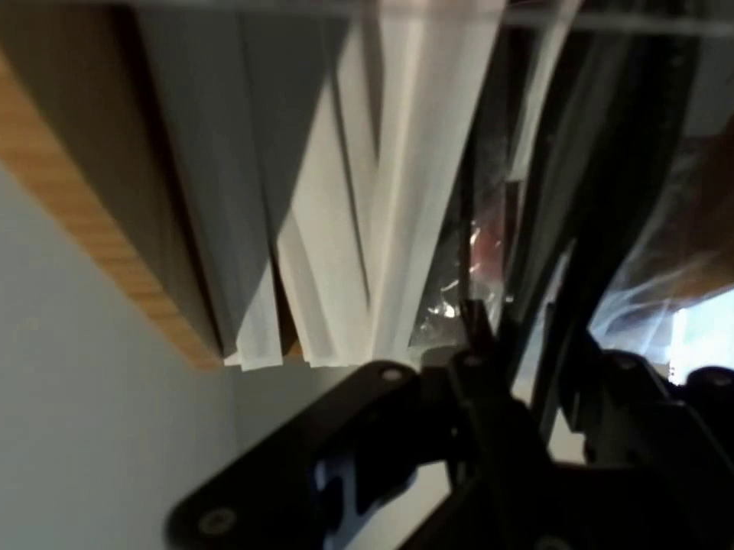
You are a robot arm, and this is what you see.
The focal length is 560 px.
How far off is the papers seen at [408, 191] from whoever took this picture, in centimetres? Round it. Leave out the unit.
14
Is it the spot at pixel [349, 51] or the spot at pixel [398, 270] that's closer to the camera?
spot at pixel [349, 51]
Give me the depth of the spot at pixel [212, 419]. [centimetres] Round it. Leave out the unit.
93
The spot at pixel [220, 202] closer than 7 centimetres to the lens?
No
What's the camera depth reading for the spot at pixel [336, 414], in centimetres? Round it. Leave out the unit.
11
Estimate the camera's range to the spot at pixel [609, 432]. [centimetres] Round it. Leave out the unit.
11
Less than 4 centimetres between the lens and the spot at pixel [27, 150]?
No
